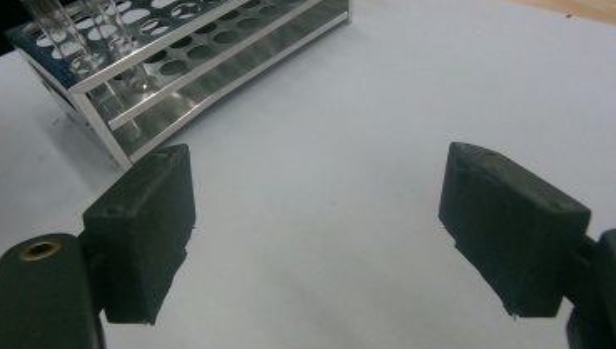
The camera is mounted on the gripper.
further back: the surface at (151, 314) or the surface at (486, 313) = the surface at (486, 313)
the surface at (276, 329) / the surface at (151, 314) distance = 0.107 metres
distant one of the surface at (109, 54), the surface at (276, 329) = the surface at (109, 54)
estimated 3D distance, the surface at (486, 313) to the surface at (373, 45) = 0.229 metres
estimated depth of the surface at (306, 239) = 0.200 metres
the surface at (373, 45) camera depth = 0.315 metres
